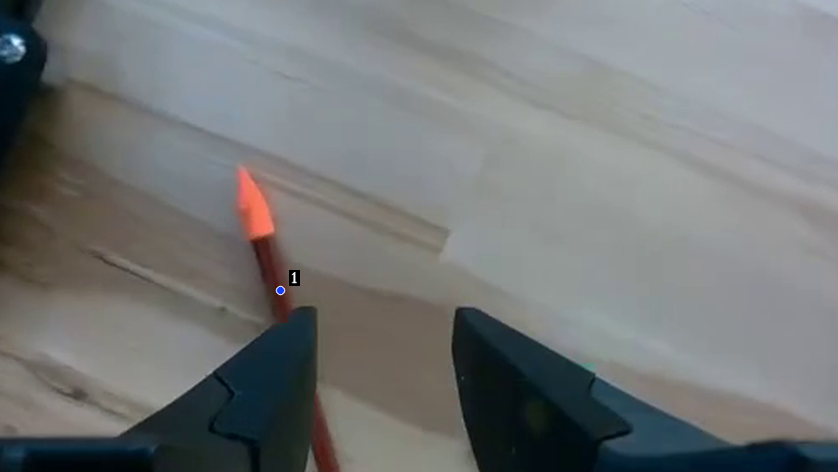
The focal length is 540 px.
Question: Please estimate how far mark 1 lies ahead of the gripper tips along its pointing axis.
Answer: Approx. 7.6 cm.

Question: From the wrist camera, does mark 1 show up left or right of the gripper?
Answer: left

